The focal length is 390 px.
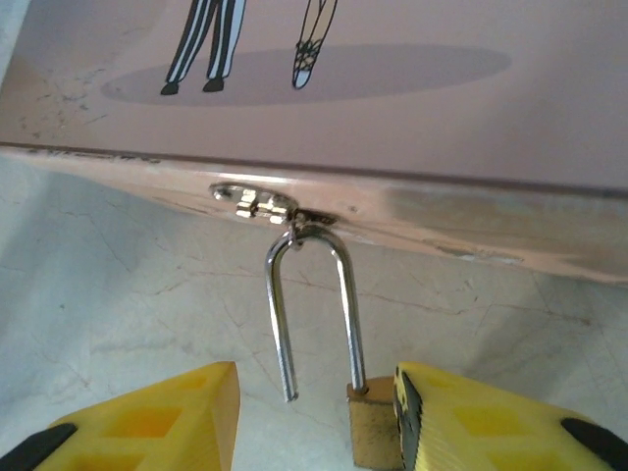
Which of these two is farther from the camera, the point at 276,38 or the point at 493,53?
the point at 276,38

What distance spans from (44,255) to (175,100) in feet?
0.747

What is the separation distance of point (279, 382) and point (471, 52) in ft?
0.453

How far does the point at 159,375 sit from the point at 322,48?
0.174 m

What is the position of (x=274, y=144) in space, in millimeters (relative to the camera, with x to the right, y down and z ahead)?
(-7, -18, 76)

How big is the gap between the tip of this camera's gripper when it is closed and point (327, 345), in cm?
6.0

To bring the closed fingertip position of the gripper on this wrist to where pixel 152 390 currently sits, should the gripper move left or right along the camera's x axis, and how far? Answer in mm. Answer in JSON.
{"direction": "left", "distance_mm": 33}

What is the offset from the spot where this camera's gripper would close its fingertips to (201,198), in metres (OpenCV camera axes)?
(-0.033, -0.046, 0.019)

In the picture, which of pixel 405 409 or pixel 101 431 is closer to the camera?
pixel 101 431

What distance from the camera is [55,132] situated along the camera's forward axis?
0.381ft

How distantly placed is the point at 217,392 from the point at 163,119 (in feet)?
0.211

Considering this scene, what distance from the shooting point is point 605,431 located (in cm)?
6.0

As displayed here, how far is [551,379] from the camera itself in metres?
0.116

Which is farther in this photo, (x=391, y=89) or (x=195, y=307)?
(x=195, y=307)

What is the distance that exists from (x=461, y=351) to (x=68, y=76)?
15.6 centimetres

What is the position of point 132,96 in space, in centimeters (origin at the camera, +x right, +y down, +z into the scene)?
(-4.7, -3.7, 10.2)

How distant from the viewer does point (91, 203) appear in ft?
0.811

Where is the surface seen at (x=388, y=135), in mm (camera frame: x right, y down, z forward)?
(13, -17, 64)

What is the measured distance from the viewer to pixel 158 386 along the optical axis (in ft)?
0.257

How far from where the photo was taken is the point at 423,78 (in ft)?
0.209

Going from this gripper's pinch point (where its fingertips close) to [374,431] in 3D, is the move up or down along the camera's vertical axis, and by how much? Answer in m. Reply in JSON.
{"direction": "down", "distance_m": 0.023}

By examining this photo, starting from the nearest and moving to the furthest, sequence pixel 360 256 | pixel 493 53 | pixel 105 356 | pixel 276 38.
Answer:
1. pixel 493 53
2. pixel 276 38
3. pixel 360 256
4. pixel 105 356

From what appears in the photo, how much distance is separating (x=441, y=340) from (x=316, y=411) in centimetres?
5.6

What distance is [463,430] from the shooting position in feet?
0.205

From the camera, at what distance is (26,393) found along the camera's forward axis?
23.8cm

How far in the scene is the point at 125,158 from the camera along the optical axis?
0.097 meters

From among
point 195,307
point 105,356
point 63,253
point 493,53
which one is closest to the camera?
point 493,53
